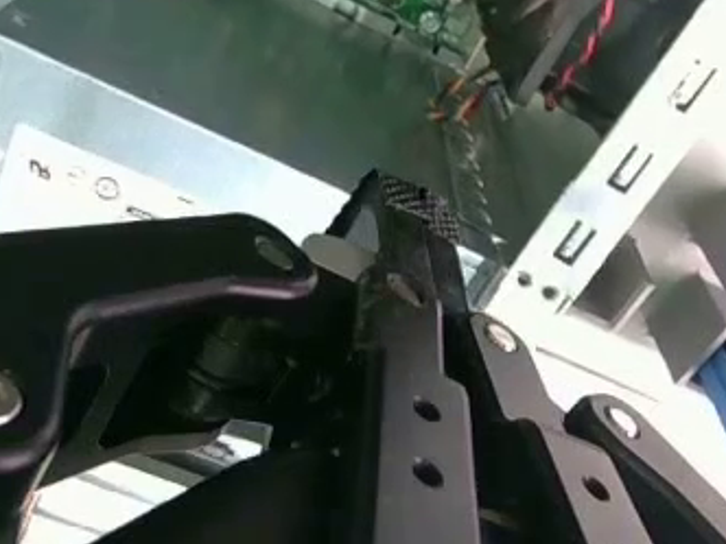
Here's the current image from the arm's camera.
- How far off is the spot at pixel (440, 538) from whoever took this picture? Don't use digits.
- eight centimetres
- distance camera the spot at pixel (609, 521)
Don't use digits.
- nine centimetres
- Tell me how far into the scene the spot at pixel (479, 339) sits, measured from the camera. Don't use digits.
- thirteen centimetres
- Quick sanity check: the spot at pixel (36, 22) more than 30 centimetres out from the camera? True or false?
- false
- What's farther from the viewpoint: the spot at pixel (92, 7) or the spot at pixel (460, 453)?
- the spot at pixel (92, 7)
